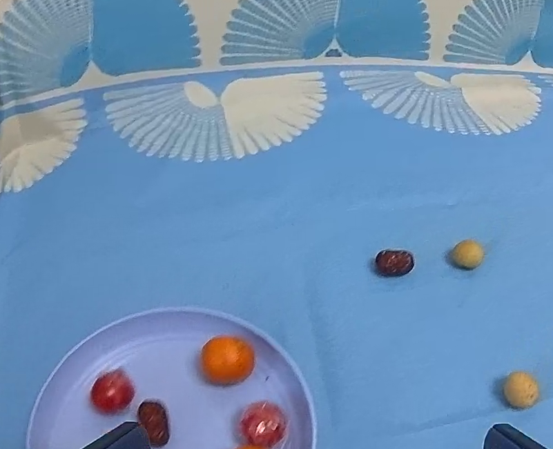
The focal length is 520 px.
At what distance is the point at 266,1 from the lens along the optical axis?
595 mm

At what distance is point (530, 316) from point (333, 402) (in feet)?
0.603

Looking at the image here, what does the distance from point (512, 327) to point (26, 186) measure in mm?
521

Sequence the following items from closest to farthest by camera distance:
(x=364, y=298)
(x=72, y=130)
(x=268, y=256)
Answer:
1. (x=364, y=298)
2. (x=268, y=256)
3. (x=72, y=130)

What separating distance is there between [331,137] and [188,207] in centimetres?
18.0

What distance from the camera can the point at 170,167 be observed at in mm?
545

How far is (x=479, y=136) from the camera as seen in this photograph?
0.564m

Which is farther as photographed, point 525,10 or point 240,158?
point 525,10

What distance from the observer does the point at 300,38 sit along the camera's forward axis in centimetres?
62.9

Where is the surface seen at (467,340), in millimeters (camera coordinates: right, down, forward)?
(149, 88, 374)

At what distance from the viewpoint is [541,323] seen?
380 millimetres

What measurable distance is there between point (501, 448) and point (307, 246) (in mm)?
343

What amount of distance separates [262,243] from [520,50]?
1.676ft

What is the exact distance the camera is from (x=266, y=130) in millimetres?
581

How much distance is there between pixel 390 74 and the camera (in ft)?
2.150

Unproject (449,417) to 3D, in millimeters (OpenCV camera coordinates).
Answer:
(122, 134, 328)

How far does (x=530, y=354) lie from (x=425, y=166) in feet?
0.783

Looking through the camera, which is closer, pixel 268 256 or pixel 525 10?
pixel 268 256

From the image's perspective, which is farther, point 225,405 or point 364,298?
point 364,298

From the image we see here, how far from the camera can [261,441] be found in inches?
11.88

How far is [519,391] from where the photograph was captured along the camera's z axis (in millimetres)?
320

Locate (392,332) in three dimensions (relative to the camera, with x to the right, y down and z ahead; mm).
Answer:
(90, 83, 385)

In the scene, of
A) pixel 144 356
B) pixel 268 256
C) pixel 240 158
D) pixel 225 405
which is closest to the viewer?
pixel 225 405
